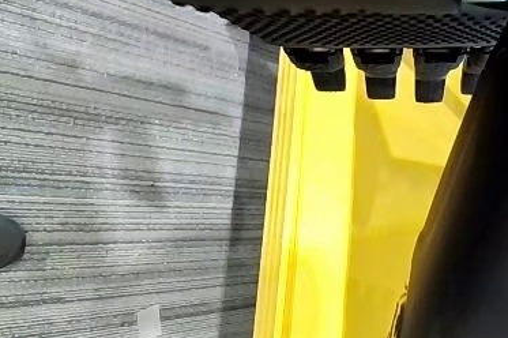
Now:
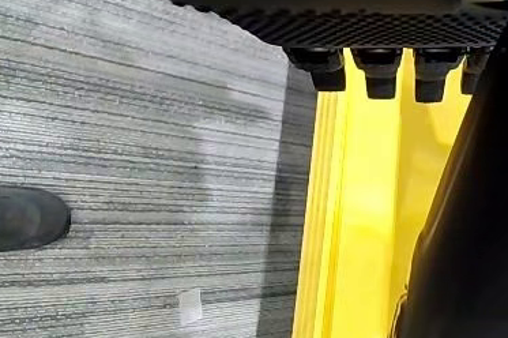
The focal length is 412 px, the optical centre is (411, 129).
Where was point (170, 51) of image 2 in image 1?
[126, 72]
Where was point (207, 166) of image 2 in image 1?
[164, 184]
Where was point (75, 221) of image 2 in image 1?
[30, 243]
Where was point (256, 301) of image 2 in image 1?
[216, 315]
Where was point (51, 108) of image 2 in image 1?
[3, 132]
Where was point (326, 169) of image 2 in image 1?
[283, 185]
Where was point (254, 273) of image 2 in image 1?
[213, 287]
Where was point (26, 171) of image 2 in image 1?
out of view
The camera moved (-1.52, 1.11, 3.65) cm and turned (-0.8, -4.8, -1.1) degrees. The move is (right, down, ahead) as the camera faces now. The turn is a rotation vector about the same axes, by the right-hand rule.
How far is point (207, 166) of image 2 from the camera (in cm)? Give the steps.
Match in image 1: (164, 184)
Lens distortion: small
Without the rotation = (164, 184) rotated by (0.8, 4.8, 1.1) degrees = (208, 172)
Parallax in y = 172 - 166 = 6 px, too small to triangulate
Depth ≈ 54.3 cm
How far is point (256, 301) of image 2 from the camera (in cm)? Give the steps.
Match in image 1: (216, 315)
Lens distortion: small
Without the rotation = (216, 315) rotated by (0.8, 4.8, 1.1) degrees = (254, 298)
Parallax in y = 298 - 301 = -3 px, too small to triangulate
Depth ≈ 57.4 cm
